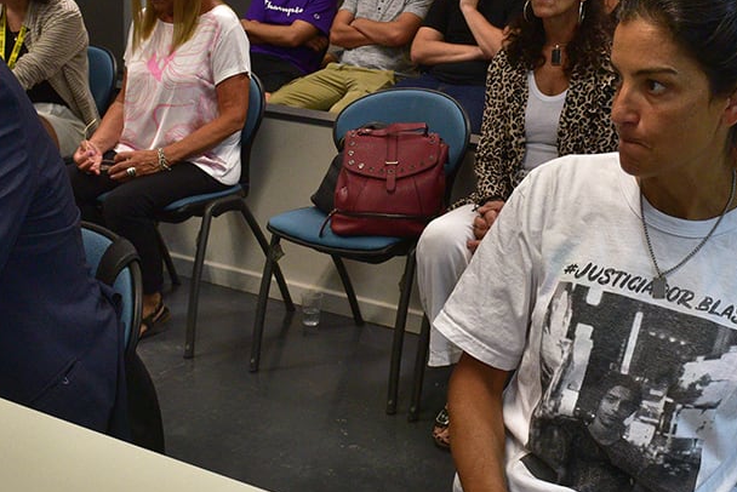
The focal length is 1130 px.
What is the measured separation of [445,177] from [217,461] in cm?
99

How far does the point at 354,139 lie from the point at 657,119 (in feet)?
6.31

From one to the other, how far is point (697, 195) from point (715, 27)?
214 millimetres

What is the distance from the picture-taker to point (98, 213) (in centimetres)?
387

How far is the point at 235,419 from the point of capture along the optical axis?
3.18 m

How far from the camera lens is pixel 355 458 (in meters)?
2.96

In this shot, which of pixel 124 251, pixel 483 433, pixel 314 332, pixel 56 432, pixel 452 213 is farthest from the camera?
pixel 314 332

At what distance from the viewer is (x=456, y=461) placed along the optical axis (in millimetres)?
1470

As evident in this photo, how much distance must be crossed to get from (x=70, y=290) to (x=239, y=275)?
104 inches

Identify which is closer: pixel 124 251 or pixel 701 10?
pixel 701 10

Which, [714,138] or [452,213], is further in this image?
[452,213]

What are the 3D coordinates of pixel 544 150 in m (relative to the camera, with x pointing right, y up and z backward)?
(0.47, 0.25, -3.00)

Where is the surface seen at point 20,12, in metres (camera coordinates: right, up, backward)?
(-1.17, 0.79, -3.87)

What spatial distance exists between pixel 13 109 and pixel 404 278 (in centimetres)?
187

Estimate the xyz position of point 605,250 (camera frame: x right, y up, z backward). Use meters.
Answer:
(0.30, -0.01, -1.44)

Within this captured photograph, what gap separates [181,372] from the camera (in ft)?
11.5

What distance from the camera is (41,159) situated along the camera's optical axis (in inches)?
58.7

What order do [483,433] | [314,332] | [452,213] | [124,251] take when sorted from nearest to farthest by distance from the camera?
1. [483,433]
2. [124,251]
3. [452,213]
4. [314,332]

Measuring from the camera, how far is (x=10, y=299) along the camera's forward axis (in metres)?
1.50

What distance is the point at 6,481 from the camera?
1.14 meters

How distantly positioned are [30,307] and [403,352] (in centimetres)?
214

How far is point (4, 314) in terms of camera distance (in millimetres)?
1500

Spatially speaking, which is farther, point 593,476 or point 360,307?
point 360,307
